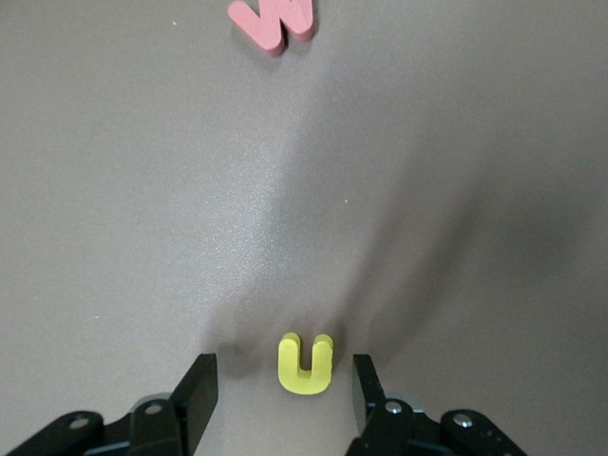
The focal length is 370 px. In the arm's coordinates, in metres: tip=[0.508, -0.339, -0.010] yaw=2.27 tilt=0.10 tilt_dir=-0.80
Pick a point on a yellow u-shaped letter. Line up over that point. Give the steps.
Yellow u-shaped letter: at (296, 380)
Spot straight below the gripper: (283, 371)
Error right in the picture ≈ 0.007 m
Error up in the picture ≈ -0.001 m
Picture right, in the arm's axes = (cos(yaw), sin(yaw)) = (cos(2.27), sin(2.27)) = (-0.644, 0.765)
Picture up, in the arm's axes = (-sin(yaw), cos(yaw)) = (-0.765, -0.644)
Move = error right * picture right + error up * picture up = 0.007 * (-0.644, 0.765) + (-0.001) * (-0.765, -0.644) = (-0.004, 0.006) m
Goal = tip + move = (0.508, -0.339) + (-0.004, 0.006) = (0.504, -0.333) m
Length of the move = sqrt((-0.004)^2 + 0.006^2) = 0.007 m
Lined up before moving (within 0.02 m)? 0.007 < 0.02, so yes
